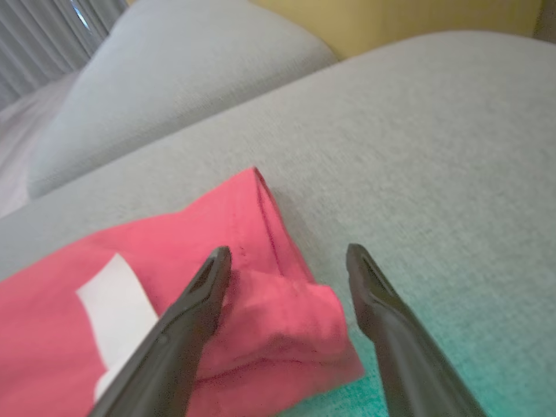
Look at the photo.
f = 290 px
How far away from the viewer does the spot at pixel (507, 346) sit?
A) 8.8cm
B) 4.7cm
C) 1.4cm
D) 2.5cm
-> A
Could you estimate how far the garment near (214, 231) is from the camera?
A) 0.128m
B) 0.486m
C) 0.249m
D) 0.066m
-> A
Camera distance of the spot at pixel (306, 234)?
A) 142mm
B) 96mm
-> A
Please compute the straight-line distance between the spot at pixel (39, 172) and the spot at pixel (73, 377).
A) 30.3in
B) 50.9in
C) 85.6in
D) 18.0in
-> D
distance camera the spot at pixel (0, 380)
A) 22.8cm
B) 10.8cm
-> B
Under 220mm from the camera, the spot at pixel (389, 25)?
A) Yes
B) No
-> B
